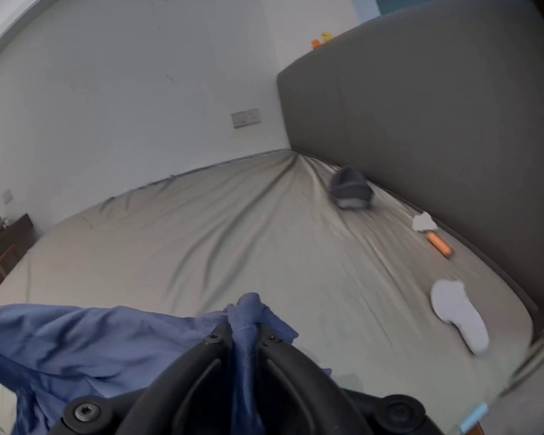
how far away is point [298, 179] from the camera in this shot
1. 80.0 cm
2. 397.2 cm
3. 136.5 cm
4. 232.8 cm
1
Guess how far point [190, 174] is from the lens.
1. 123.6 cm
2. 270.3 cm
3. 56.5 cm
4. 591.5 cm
1
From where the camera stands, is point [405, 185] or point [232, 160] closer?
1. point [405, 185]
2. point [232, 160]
1
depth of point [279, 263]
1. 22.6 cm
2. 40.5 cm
2
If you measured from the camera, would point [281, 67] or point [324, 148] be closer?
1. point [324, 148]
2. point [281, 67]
1
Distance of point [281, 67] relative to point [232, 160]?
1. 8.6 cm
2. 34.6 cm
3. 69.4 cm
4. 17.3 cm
3
